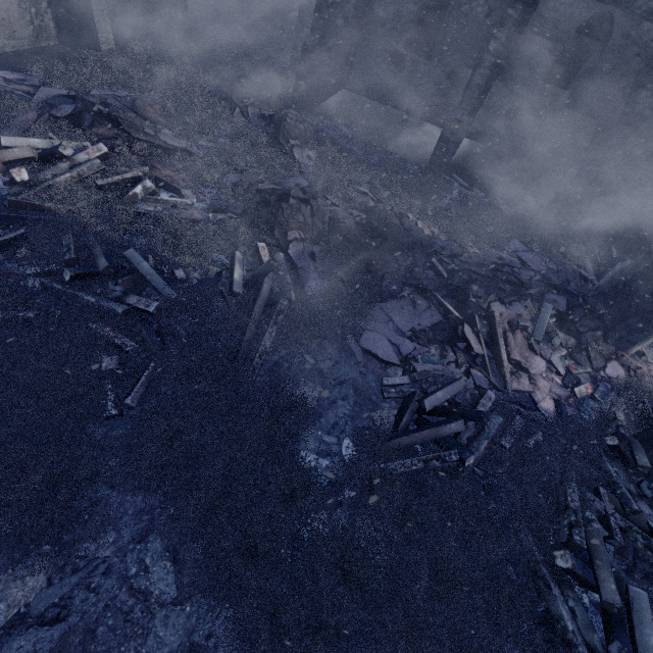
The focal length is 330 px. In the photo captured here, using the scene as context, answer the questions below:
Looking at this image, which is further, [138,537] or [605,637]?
[605,637]

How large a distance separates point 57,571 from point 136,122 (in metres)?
8.56

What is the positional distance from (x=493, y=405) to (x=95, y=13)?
1484 cm

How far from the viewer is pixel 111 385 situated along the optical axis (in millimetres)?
4316

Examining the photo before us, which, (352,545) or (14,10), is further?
(14,10)

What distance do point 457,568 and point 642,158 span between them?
1377cm

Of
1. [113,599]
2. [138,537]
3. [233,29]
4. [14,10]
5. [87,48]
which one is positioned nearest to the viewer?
[113,599]

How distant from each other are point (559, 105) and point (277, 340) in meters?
12.2

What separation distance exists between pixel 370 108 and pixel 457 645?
14011 millimetres

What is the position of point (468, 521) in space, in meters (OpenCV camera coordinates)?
(1.99, 2.73, 4.55)

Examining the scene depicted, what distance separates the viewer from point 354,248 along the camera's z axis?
25.2ft

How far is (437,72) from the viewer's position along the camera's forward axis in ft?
34.7

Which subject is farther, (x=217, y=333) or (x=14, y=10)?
(x=14, y=10)

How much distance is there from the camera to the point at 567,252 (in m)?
10.5

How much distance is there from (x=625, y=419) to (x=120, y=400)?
370 inches

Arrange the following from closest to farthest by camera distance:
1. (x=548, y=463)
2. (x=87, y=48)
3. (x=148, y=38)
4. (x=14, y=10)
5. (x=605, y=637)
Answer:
(x=605, y=637), (x=548, y=463), (x=14, y=10), (x=87, y=48), (x=148, y=38)

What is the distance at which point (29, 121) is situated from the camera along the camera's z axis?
7.08 metres

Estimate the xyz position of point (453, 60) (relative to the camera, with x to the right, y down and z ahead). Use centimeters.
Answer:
(399, -835, 1026)

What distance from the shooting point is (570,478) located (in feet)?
18.0

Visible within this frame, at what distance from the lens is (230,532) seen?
3.77 m

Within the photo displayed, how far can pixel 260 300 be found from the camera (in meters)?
5.70

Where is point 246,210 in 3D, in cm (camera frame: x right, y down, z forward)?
(-185, -267, 753)

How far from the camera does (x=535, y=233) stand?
11.0 metres
